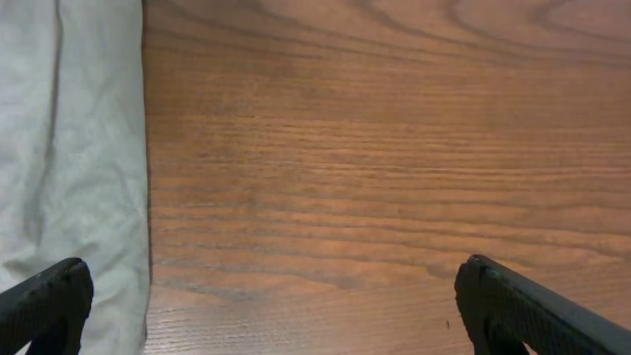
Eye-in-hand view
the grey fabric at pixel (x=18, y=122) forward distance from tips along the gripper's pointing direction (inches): 6.0
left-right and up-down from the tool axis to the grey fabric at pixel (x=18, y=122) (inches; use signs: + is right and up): (-6.4, -1.0)
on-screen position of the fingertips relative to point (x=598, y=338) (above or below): above
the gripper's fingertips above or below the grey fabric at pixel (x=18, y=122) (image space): below
